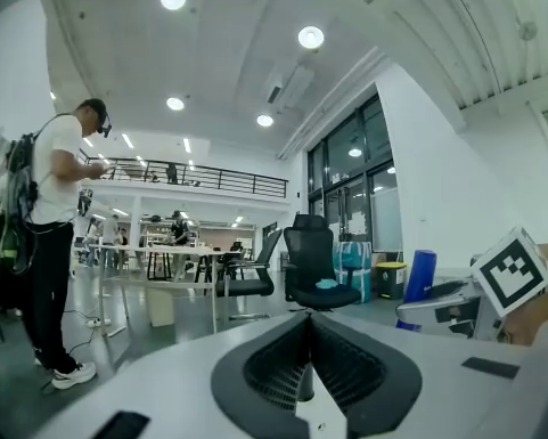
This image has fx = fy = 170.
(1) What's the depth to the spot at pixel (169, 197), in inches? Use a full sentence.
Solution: The camera is separated from the spot at pixel (169, 197) by 197.9 inches.
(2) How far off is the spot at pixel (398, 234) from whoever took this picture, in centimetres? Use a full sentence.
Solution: The spot at pixel (398, 234) is at a depth of 261.6 centimetres.
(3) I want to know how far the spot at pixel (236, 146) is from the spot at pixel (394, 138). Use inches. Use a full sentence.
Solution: The straight-line distance between the spot at pixel (236, 146) and the spot at pixel (394, 138) is 209.0 inches.
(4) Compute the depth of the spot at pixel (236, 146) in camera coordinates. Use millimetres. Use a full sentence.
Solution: The spot at pixel (236, 146) has a depth from the camera of 6225 millimetres.
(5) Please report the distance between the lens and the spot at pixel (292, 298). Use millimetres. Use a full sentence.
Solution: Seen from the camera, the spot at pixel (292, 298) lies at a depth of 1239 millimetres.
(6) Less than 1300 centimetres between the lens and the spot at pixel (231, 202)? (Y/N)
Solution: Y.
